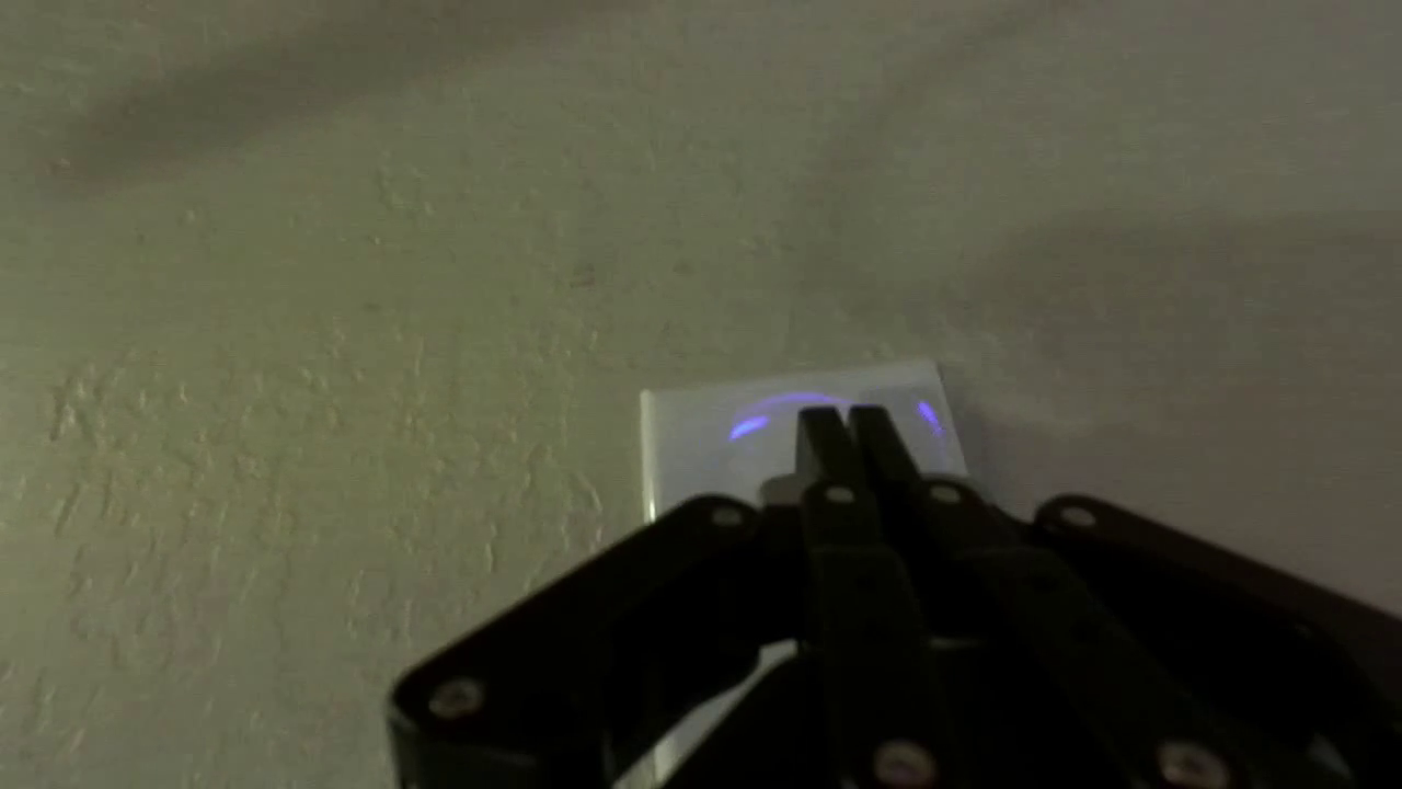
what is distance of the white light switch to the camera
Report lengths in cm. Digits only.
21.1
